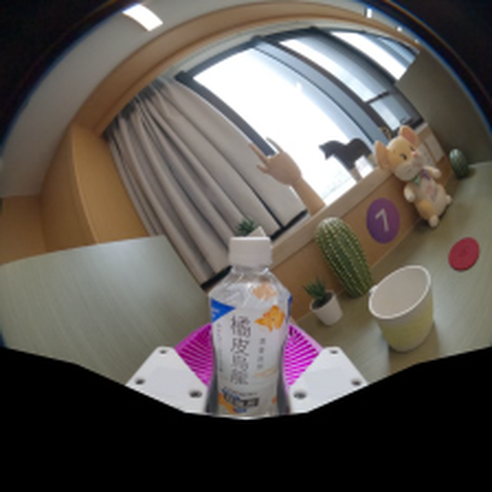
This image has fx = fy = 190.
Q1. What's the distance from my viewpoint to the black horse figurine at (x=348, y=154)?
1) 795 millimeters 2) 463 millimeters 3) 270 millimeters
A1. 2

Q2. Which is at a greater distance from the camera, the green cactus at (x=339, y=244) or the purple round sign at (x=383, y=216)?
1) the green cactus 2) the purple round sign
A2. 2

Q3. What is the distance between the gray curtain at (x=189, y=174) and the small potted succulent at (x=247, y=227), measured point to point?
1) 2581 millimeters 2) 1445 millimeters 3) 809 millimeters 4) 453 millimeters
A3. 4

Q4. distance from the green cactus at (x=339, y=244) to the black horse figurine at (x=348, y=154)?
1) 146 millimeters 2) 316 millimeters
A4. 2

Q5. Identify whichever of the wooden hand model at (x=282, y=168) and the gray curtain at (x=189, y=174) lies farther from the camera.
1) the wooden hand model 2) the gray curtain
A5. 2

